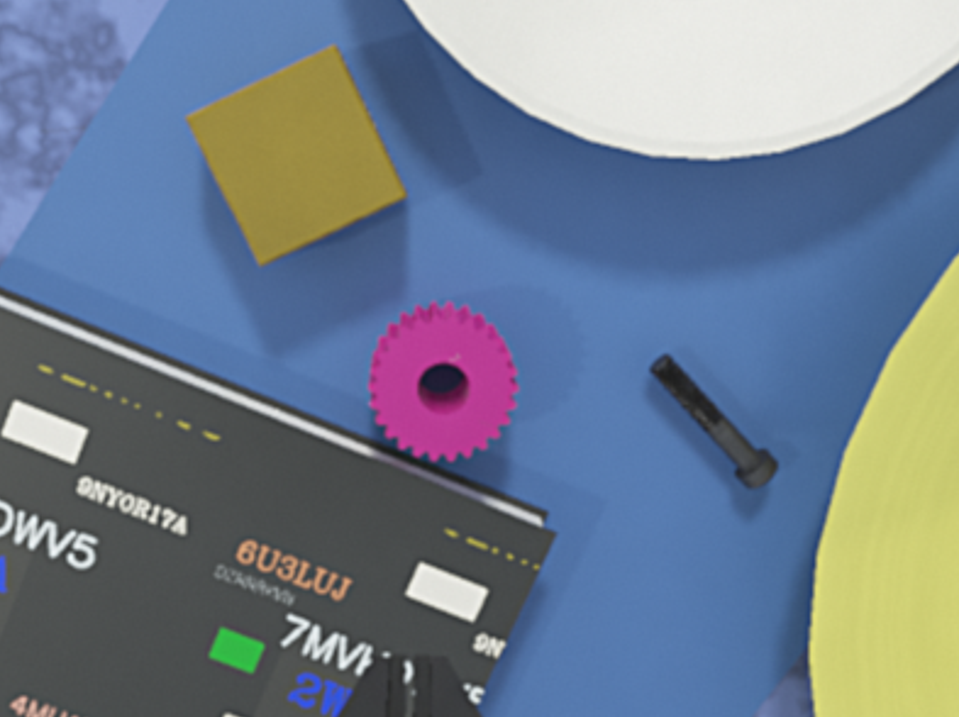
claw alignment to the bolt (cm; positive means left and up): (-6.7, 1.6)
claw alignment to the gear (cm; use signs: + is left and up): (-0.7, 2.2)
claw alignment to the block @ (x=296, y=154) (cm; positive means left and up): (2.2, 7.5)
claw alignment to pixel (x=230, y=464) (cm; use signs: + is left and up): (3.8, 1.1)
